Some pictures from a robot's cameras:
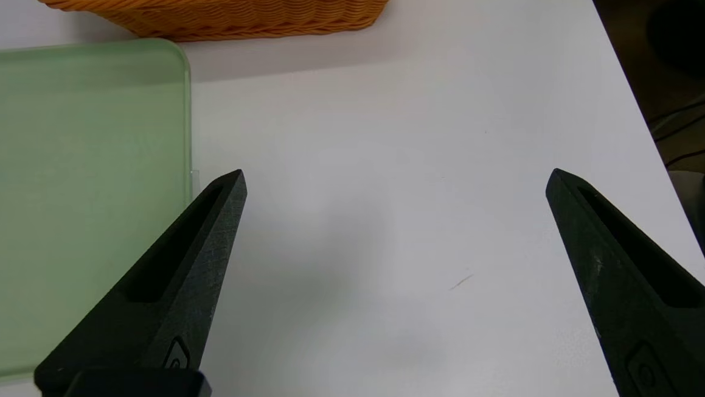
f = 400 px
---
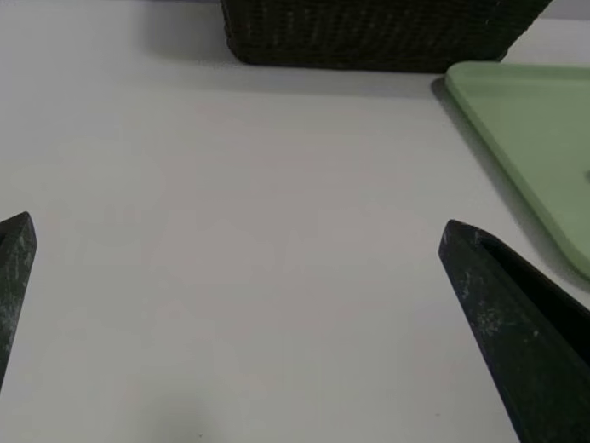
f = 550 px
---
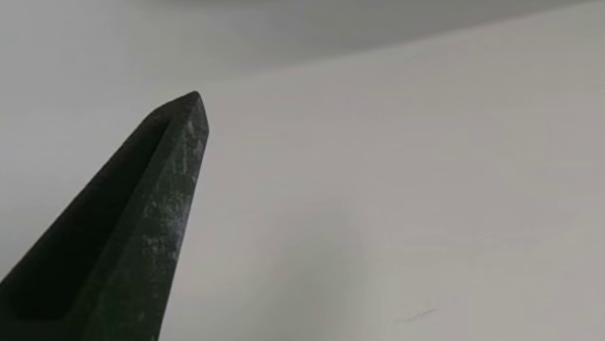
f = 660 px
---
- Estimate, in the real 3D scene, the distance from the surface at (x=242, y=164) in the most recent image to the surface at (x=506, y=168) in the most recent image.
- About 4.6 inches
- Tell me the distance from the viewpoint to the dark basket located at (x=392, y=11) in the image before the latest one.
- About 17.7 inches
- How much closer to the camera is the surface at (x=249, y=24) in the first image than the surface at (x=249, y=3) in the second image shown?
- 3.3 inches
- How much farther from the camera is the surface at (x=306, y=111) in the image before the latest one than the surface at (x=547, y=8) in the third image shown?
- 4.6 inches
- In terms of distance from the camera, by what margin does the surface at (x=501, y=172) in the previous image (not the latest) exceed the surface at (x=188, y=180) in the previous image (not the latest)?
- About 2.2 inches
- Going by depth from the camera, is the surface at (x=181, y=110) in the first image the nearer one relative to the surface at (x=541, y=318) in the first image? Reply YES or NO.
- NO
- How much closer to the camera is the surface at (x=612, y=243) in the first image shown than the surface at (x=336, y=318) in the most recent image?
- 7.0 inches
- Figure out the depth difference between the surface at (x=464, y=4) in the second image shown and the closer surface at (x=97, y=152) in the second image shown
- About 4.0 inches
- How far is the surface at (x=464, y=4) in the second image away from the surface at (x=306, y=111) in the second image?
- About 5.7 inches
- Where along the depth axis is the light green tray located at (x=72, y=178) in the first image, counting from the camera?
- About 12.5 inches
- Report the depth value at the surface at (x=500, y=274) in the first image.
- About 11.9 inches
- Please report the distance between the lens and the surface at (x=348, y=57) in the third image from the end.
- About 14.5 inches
